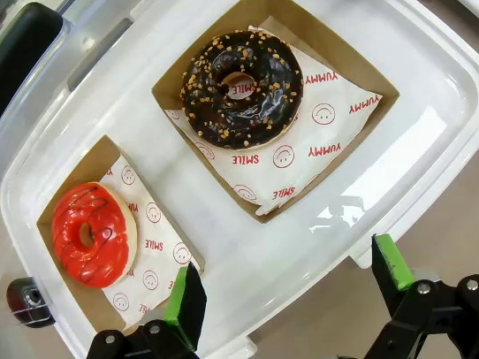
<question>Explaining to a person looking back at the camera: is the chocolate donut at column 227, row 122 on their right or left relative to the red donut at column 94, row 224?</question>
<answer>left</answer>
<question>Dragging a cursor across the photo from the right edge to the left edge, which would it pass first, the chocolate donut at column 227, row 122 or the red donut at column 94, row 224?</question>
<answer>the chocolate donut</answer>
<question>Trimming the picture strip by strip from its top, does the red donut at column 94, row 224 survive longer than the chocolate donut at column 227, row 122?</question>
<answer>yes</answer>
